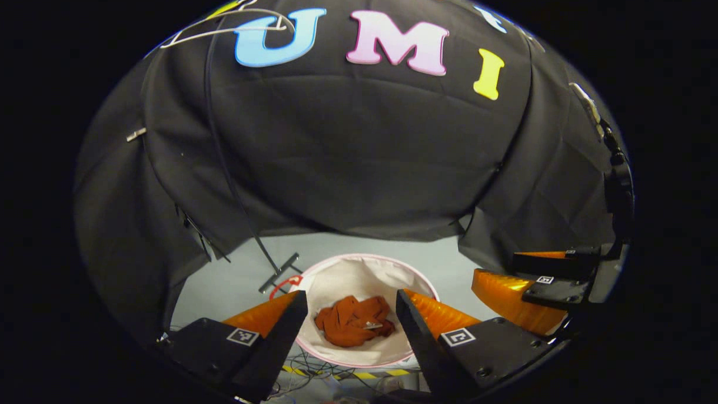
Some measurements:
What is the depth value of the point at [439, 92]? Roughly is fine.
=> That's 21 inches.
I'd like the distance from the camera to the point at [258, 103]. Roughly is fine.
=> Roughly 19 inches from the viewpoint.
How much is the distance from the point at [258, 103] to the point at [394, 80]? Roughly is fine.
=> ~18 inches
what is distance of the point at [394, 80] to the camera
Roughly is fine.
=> It's about 20 inches away.
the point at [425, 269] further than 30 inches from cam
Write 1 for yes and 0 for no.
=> 1
